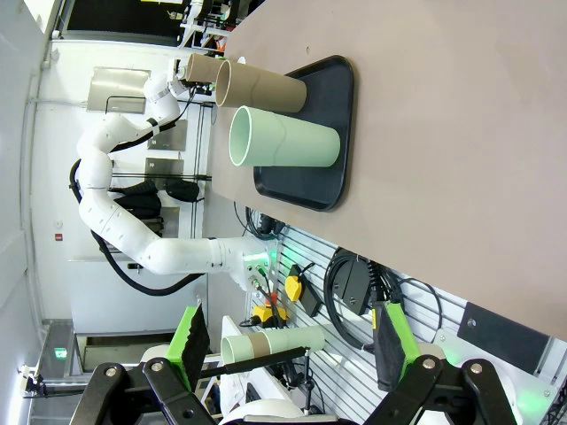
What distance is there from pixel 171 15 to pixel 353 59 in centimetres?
367.1

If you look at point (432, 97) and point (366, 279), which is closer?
point (432, 97)

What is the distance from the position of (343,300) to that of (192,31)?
123.67 inches

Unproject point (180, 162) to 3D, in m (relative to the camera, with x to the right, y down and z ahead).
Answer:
(-1.373, -0.779, 4.004)

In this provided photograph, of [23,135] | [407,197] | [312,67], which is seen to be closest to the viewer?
[407,197]

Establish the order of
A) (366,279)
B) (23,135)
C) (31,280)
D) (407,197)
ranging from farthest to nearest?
1. (31,280)
2. (23,135)
3. (366,279)
4. (407,197)

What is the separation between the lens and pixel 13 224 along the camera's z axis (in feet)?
8.990

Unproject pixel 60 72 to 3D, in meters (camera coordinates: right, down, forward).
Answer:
(-2.889, -1.930, 3.066)

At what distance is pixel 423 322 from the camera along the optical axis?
0.516 metres

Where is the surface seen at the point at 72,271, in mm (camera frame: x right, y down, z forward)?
(-2787, 652, 3511)

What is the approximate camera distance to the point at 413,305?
1.774 ft

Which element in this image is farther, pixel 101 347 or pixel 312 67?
pixel 101 347

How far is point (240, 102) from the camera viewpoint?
53.8 centimetres

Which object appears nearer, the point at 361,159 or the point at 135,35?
the point at 361,159

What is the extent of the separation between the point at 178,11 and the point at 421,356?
4142mm

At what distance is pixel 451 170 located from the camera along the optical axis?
0.321 metres

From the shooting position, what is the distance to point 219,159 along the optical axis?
3.483ft

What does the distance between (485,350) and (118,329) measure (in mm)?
4668

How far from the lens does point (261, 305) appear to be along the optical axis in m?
1.001

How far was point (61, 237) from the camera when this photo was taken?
3535 millimetres

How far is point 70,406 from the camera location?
2328 mm

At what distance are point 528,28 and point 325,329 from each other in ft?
2.452

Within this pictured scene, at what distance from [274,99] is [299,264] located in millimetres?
471
